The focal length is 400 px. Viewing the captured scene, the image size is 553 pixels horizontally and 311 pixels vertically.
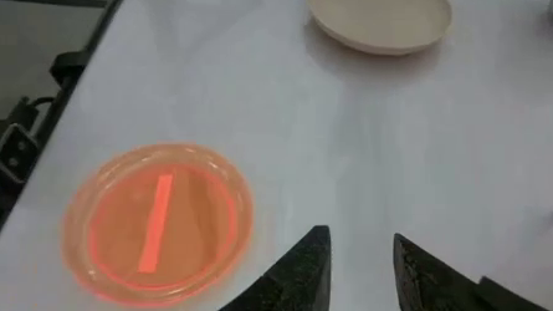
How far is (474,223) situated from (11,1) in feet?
7.778

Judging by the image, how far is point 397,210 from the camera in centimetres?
37.2

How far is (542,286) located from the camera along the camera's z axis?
32.2 cm

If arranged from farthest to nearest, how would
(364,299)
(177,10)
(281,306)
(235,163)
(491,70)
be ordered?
(177,10)
(491,70)
(235,163)
(364,299)
(281,306)

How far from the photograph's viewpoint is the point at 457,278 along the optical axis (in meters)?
0.071

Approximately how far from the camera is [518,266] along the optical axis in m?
0.334

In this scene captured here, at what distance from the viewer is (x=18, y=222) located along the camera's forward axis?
37.0 centimetres

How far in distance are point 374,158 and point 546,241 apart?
179 mm

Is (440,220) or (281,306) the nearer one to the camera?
(281,306)

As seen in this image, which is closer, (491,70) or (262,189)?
(262,189)

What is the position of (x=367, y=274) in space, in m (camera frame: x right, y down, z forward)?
(0.078, 0.101, 0.334)

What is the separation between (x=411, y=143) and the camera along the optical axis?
0.423 metres

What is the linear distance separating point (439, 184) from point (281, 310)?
365 millimetres

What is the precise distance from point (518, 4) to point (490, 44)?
12.8 cm

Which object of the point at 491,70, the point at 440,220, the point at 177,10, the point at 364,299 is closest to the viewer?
the point at 364,299

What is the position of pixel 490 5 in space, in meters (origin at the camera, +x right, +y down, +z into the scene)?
(0.324, -0.227, 0.588)

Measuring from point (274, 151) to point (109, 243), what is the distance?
0.563 feet

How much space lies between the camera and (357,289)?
12.85 inches

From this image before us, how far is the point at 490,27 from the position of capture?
1.818 ft

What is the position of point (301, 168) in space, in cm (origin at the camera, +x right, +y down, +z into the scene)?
(2.6, 1.3, 40.3)

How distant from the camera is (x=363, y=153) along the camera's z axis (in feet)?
1.362

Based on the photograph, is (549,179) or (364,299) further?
(549,179)

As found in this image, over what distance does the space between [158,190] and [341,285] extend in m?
0.186
